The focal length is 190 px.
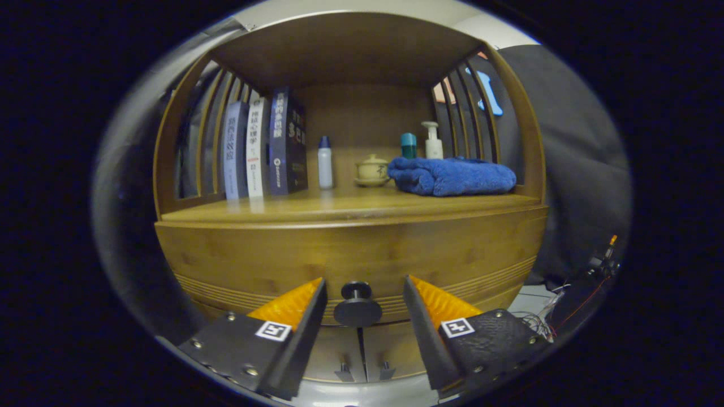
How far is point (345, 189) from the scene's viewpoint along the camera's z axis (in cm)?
38.5

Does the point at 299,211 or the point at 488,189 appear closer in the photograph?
the point at 299,211

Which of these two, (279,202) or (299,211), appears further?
(279,202)

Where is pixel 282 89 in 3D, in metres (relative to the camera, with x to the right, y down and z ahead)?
(-0.183, -0.309, 0.289)

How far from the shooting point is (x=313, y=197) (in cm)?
26.0

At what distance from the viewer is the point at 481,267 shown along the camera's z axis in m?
0.173

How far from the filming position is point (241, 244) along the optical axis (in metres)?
0.142

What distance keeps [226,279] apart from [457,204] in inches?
10.26

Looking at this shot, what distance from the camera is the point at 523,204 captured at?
17.5 cm

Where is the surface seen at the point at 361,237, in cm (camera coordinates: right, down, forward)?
(-0.3, 2.5, 15.1)

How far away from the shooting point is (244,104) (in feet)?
0.895

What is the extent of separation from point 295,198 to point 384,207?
0.156 meters

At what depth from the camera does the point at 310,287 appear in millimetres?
128

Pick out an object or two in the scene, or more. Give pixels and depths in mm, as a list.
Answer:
- lidded cup [372, 169]: 396 mm
- teal-capped bottle [408, 146]: 407 mm
- small bottle [324, 161]: 401 mm
- folded blue towel [452, 176]: 206 mm
- countertop [317, 209]: 161 mm
- pump bottle [433, 141]: 415 mm

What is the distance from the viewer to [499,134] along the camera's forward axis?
57.8 cm

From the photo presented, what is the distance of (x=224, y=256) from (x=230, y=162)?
0.263 meters

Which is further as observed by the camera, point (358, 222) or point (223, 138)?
point (223, 138)

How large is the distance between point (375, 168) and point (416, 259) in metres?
0.284
